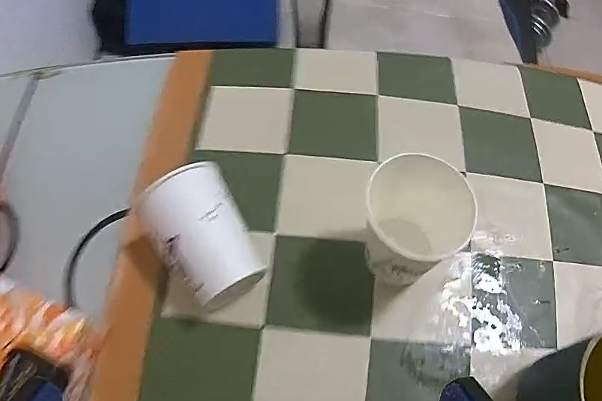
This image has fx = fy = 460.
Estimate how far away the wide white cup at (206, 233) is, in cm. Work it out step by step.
Physical size ≈ 6.4 cm
Edges: (161, 256), (242, 216)
Size in pixels = sqrt((242 - 161)^2 + (256 - 216)^2) = 90 px
Depth = focal length * physical size / size in pixels = 460 * 6.4 / 90 = 32.7 cm
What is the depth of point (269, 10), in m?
0.793
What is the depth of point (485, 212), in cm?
35.4
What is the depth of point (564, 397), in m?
0.219
